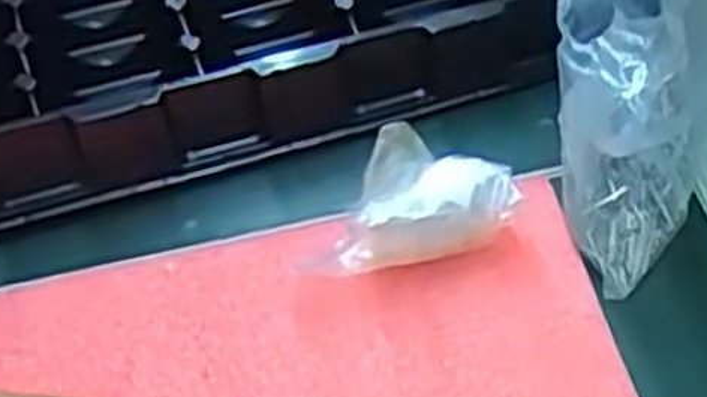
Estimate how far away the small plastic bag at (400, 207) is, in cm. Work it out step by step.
Edge pixels: (408, 123), (327, 272)
True size ~ 6.6 cm
Apparent size = sqrt((408 - 327)**2 + (272 - 123)**2) = 170 px
Focal length ~ 1090 px
Distance = focal length * true size / apparent size = 1090 * 6.6 / 170 = 42.3 cm
